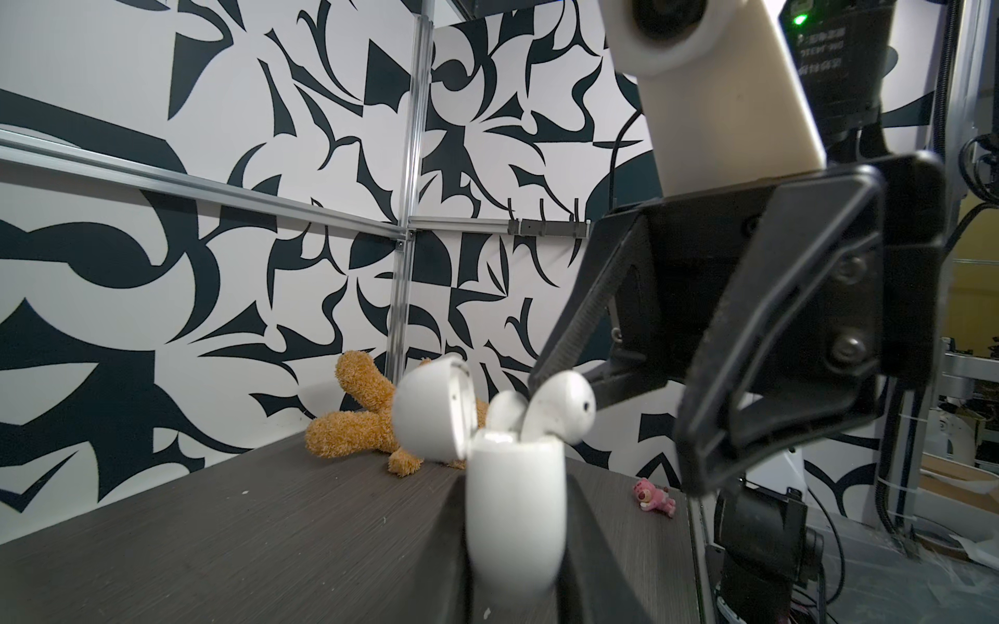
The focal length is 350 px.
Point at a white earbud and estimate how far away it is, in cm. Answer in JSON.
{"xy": [553, 399], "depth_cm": 8.1}
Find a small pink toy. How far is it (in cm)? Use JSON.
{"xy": [653, 499], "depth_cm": 56.1}
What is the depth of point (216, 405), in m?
0.591
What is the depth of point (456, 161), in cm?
90.2
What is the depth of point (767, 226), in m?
0.089
